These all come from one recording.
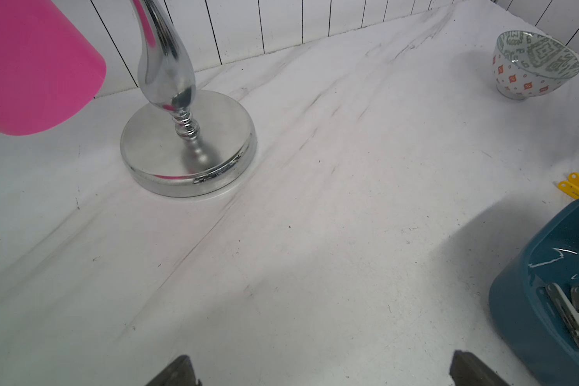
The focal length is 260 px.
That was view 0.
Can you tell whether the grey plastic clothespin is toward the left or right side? right
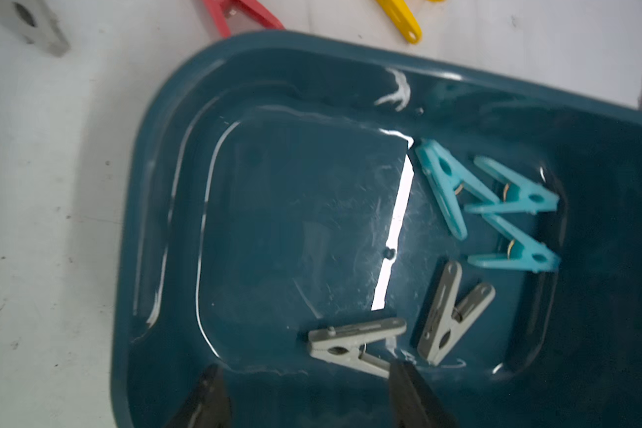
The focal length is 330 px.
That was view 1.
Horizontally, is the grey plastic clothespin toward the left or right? left
